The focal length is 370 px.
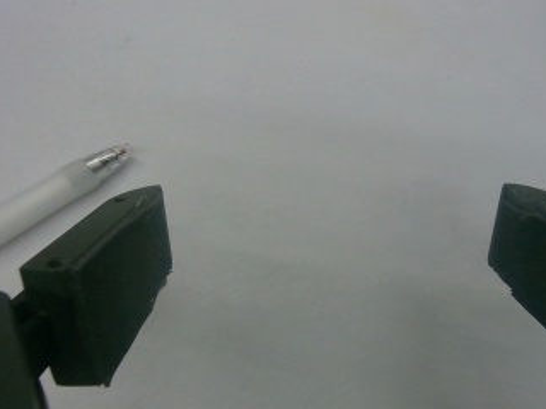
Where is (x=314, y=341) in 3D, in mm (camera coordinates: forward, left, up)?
(111, -13, -42)

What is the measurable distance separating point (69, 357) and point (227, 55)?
0.146 metres

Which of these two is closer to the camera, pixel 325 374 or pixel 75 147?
pixel 325 374

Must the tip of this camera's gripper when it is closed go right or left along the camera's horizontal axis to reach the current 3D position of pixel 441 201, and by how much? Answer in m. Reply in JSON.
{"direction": "right", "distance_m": 0.044}

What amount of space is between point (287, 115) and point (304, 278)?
71 mm

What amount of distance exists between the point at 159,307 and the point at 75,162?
6.5 cm

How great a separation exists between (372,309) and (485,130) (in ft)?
0.305

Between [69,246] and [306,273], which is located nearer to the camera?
[69,246]

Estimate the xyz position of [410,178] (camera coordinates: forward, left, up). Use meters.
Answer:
(0.139, -0.053, 0.010)

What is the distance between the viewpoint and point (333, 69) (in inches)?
6.65

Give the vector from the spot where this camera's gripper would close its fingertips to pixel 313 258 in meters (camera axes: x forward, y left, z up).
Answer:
(0.013, 0.004, -0.012)

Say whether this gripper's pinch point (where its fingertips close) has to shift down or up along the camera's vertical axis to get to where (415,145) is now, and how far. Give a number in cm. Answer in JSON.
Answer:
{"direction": "up", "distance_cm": 3.0}

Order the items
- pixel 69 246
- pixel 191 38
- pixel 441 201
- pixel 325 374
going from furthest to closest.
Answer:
pixel 191 38 > pixel 441 201 > pixel 325 374 > pixel 69 246

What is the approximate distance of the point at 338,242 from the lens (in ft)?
0.417

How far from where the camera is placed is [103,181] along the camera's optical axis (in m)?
0.143

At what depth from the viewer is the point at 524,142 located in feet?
0.475

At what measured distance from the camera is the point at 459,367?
106 mm

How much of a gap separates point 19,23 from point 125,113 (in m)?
0.084

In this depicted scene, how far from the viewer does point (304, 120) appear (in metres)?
0.154

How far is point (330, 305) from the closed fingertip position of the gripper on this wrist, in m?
0.026

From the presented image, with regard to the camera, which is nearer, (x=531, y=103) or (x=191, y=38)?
(x=531, y=103)

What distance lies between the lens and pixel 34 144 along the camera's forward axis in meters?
0.153

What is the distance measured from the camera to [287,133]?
151 mm

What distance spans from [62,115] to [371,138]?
0.128 metres

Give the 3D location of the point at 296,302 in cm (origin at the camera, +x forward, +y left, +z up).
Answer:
(11.8, -0.8, -3.1)

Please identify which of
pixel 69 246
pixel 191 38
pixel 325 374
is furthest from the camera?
pixel 191 38

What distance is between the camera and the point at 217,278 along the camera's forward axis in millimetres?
122
